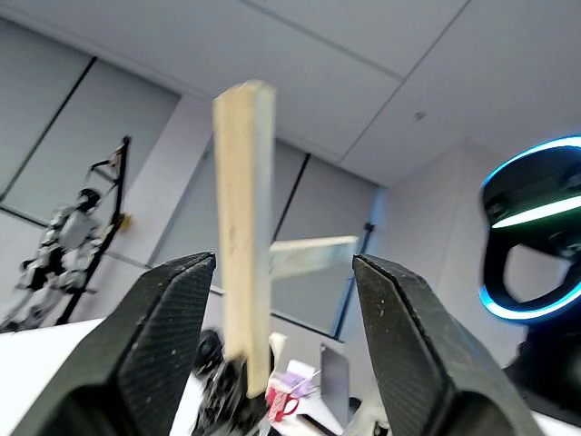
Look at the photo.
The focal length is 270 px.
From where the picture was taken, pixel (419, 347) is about 5.7 cm away.
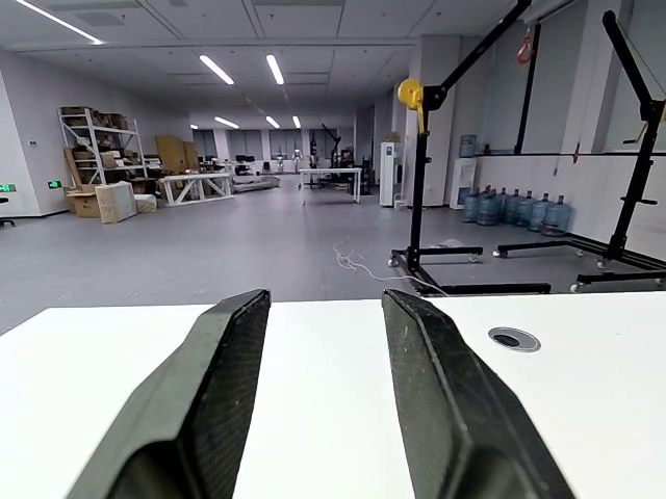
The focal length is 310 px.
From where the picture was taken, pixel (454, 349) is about 6.4 cm away.
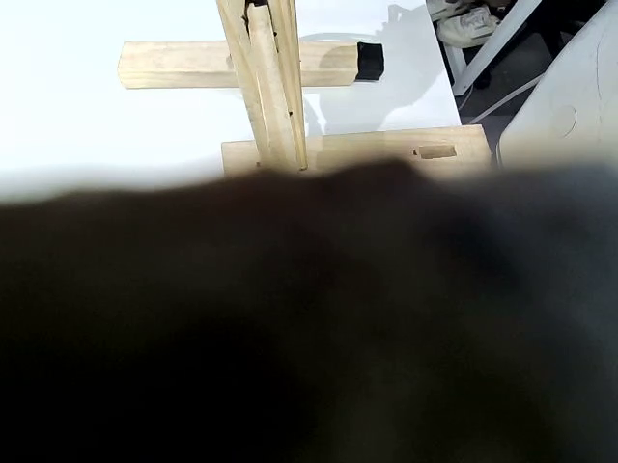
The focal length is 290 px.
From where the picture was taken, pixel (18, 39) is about 24.1 cm away.
